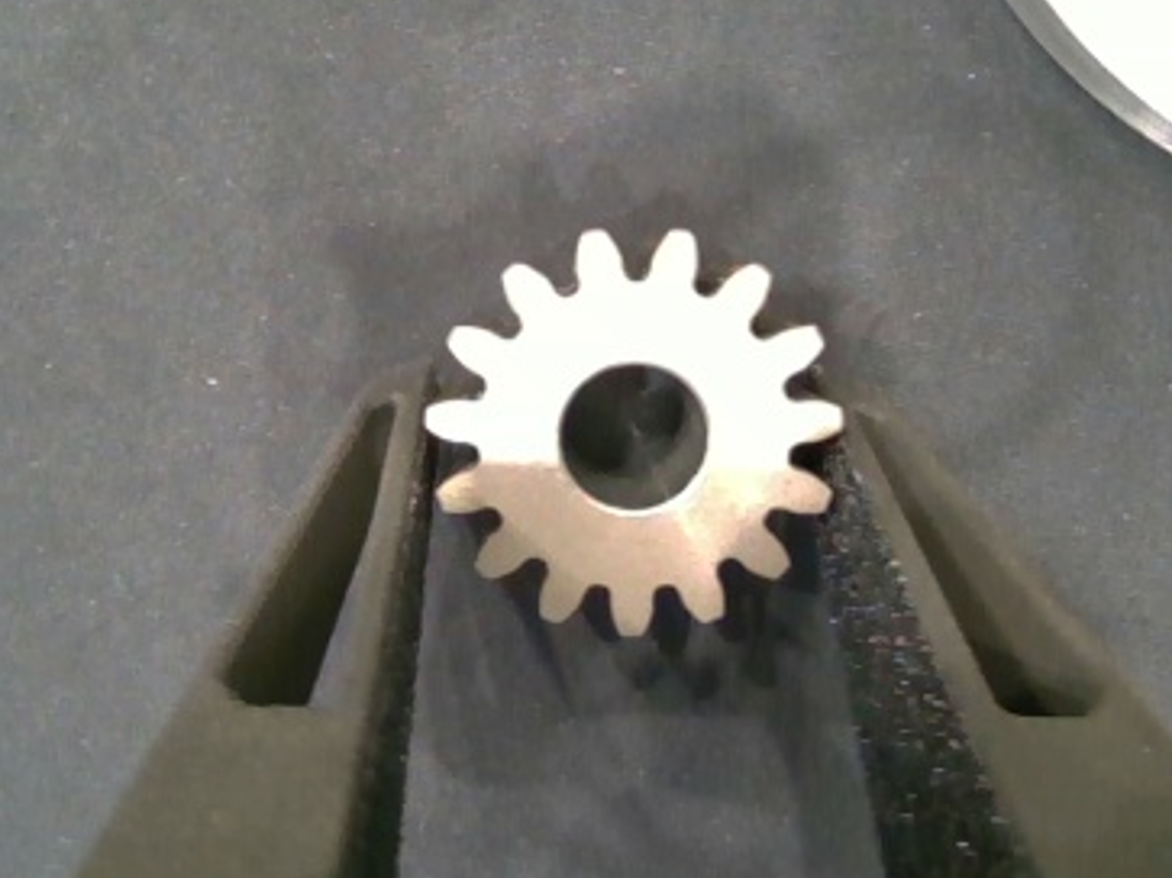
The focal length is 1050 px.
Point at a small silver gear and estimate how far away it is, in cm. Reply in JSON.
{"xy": [627, 547], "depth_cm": 11.0}
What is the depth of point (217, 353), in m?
0.13
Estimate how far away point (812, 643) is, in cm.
13.6
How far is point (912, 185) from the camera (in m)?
0.13
